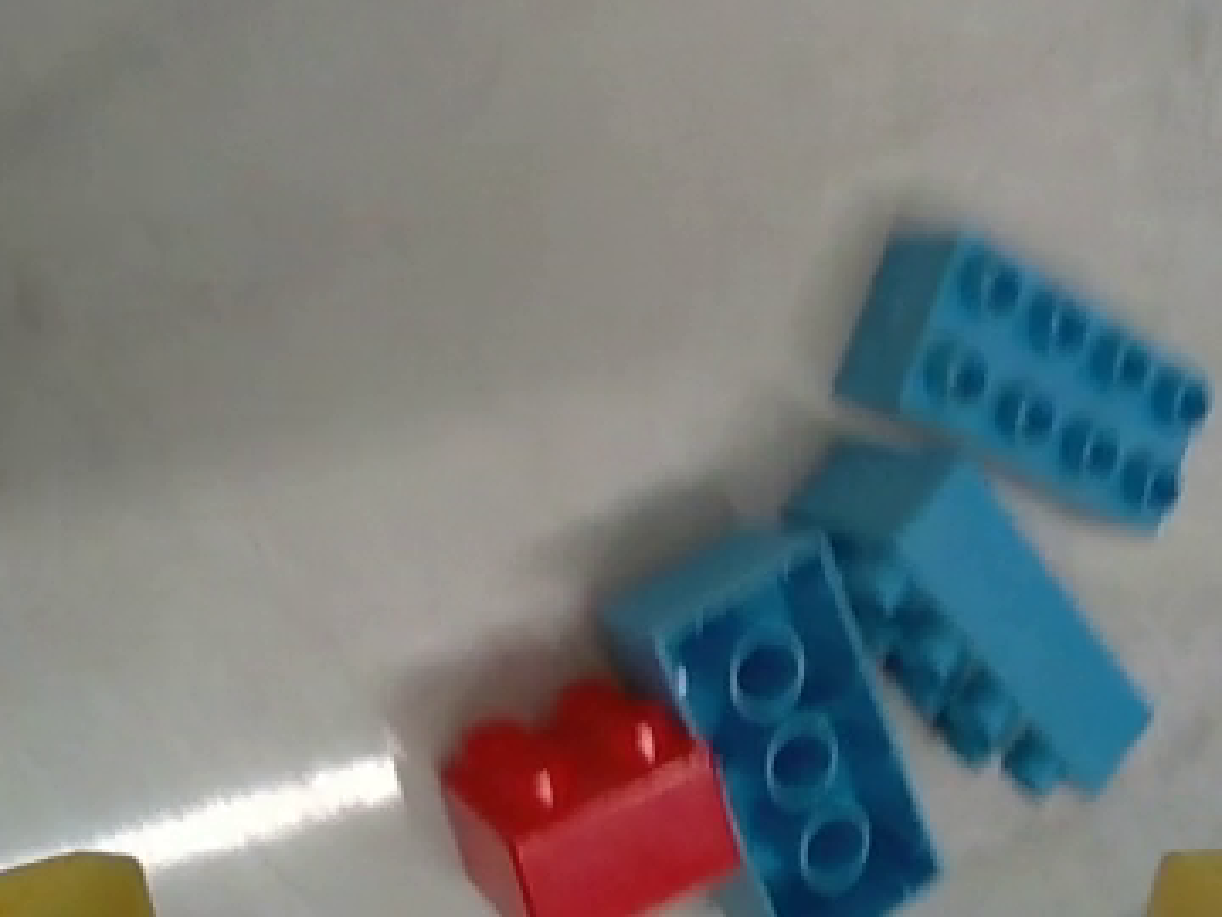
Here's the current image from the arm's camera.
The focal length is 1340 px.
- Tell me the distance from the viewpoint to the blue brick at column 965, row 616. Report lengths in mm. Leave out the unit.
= 204
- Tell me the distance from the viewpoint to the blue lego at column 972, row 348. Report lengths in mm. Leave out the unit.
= 212
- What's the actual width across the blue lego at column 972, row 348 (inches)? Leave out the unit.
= 1.2
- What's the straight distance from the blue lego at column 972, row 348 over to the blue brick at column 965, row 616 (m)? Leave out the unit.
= 0.042
